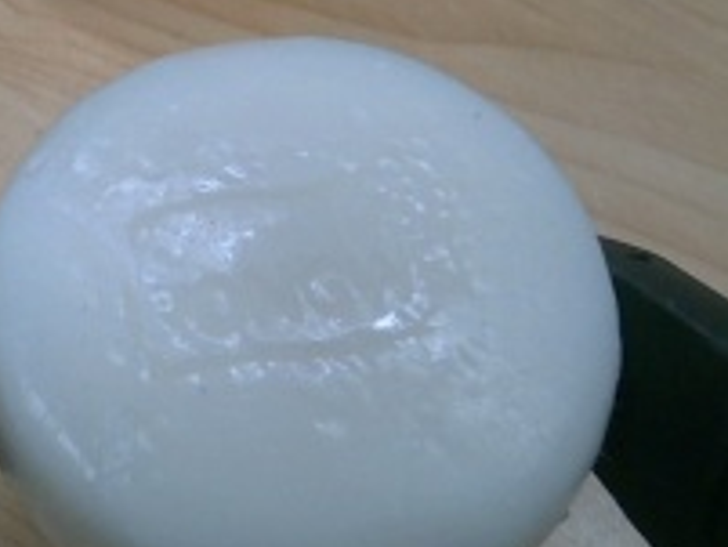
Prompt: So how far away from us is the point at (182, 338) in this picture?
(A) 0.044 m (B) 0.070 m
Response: (B) 0.070 m

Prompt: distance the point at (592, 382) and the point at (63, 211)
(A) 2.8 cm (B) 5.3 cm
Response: (B) 5.3 cm

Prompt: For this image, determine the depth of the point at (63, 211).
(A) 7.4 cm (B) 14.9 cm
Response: (A) 7.4 cm

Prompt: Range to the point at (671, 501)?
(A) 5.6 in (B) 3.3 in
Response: (B) 3.3 in

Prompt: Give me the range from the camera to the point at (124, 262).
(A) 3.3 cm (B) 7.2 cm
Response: (B) 7.2 cm

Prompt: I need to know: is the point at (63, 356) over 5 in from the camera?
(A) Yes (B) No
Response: (B) No

